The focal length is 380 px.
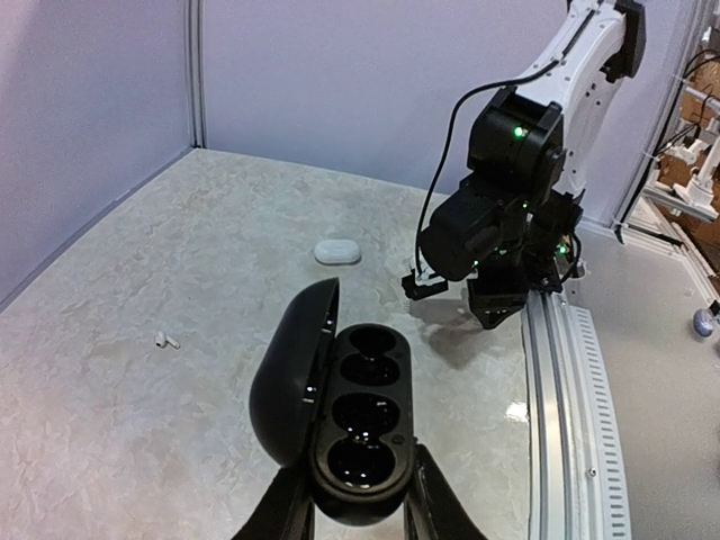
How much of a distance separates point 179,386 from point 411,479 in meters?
0.358

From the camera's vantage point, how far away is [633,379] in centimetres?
42.6

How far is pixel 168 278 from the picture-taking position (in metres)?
0.486

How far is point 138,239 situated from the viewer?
0.542 meters

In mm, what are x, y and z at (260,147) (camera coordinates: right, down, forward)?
(-229, -277, 860)

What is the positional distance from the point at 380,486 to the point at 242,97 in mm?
879

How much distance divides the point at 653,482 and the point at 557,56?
480mm

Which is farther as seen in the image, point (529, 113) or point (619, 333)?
point (619, 333)

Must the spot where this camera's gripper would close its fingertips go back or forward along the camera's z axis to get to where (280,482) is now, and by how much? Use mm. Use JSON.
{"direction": "back", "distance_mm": 20}

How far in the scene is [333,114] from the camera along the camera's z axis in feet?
2.530

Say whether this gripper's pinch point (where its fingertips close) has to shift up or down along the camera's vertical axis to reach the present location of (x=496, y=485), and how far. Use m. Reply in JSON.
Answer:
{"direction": "down", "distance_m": 0.163}

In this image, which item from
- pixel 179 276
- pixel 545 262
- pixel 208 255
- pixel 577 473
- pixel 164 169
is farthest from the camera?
pixel 164 169

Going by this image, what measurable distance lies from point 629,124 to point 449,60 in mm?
399

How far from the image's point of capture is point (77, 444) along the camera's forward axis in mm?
285

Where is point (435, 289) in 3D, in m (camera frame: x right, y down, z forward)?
(0.092, 0.029, 0.438)

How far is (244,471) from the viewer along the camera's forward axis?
306 mm

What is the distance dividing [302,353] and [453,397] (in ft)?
1.174

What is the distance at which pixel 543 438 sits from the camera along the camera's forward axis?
14.14 inches

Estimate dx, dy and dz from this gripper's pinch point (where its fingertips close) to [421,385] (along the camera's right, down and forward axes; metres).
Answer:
(0.071, 0.080, 0.314)

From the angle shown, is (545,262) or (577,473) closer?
(577,473)

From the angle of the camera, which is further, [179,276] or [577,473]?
[179,276]

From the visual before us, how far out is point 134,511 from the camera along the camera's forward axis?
0.253 m

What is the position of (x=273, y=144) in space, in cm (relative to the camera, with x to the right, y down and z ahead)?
(-19.3, -27.9, 84.7)

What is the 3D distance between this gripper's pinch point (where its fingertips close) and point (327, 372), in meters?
0.027

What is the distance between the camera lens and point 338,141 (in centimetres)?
80.7

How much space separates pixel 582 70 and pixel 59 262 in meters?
0.725

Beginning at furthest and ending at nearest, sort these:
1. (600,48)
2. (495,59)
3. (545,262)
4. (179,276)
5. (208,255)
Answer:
(495,59)
(545,262)
(208,255)
(179,276)
(600,48)
